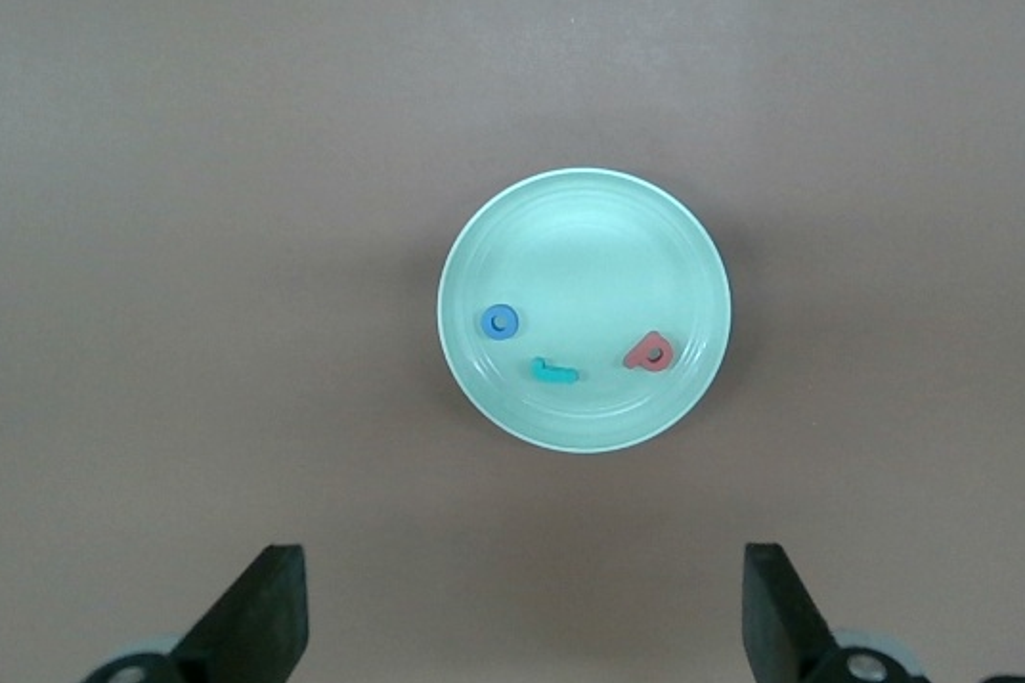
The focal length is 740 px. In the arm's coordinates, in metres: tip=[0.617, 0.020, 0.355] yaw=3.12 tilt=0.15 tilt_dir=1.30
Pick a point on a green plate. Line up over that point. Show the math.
Green plate: pixel (599, 263)
Spot straight below the gripper: (577, 251)
Error right in the picture ≈ 0.015 m
Error up in the picture ≈ -0.008 m
Picture right, in the arm's axes = (cos(yaw), sin(yaw)) = (cos(3.12), sin(3.12)) = (-1.000, 0.022)
Picture up, in the arm's axes = (-sin(yaw), cos(yaw)) = (-0.022, -1.000)
Move = error right × picture right + error up × picture up = 0.015 × (-1.000, 0.022) + (-0.008) × (-0.022, -1.000) = (-0.015, 0.008) m
Target = tip + move = (0.617, 0.020) + (-0.015, 0.008) = (0.602, 0.028) m
Distance to move = √((-0.015)² + 0.008²) = 0.017 m
Lined up already (within 0.02 m)? 0.017 < 0.02, so yes
